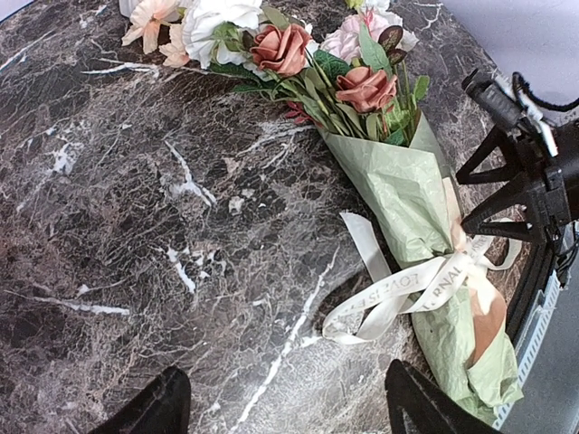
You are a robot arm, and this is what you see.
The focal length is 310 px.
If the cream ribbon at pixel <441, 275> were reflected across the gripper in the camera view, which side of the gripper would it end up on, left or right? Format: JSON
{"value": "left"}
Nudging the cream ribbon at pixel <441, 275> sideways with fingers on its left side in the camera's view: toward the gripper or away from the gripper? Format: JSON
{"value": "away from the gripper"}
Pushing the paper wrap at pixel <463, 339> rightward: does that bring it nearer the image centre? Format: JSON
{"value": "no"}
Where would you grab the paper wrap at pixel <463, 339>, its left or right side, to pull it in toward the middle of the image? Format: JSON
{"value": "left"}
